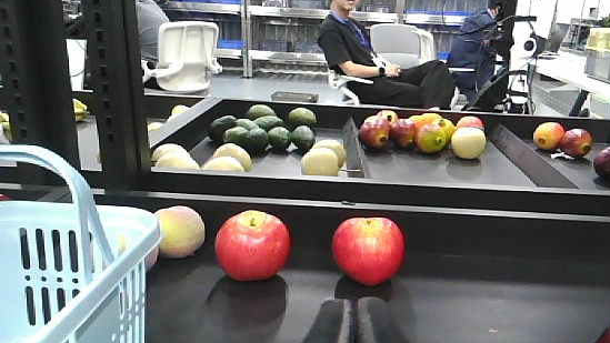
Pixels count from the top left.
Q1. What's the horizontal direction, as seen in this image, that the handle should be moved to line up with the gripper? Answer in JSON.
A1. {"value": "right"}

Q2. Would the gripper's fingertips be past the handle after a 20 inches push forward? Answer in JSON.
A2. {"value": true}

